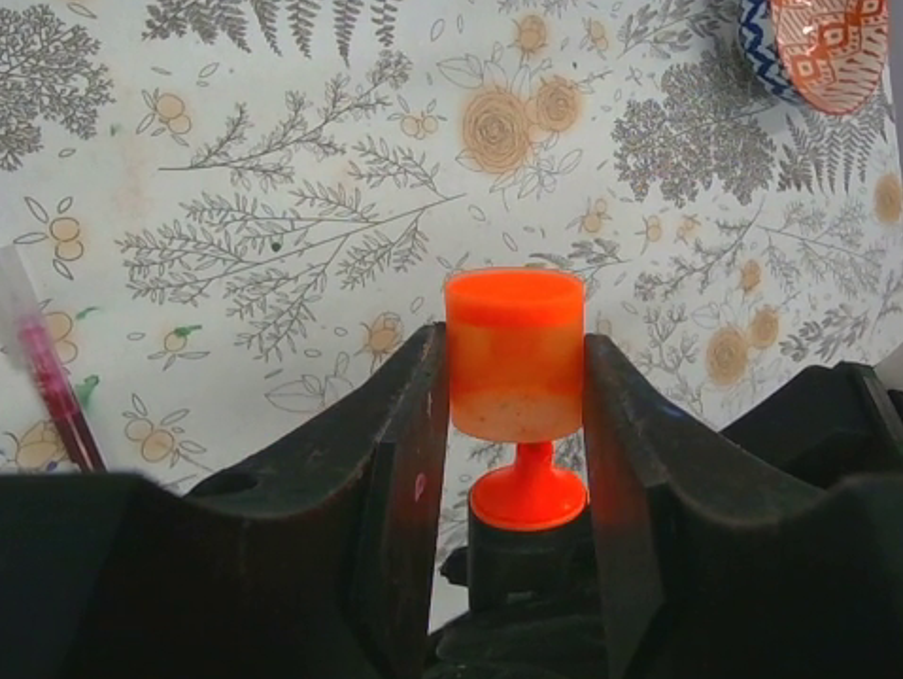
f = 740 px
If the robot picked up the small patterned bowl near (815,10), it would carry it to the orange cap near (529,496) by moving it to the left in the frame.
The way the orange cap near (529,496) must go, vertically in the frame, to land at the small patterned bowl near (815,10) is up.
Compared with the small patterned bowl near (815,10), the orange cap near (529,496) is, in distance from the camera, closer.
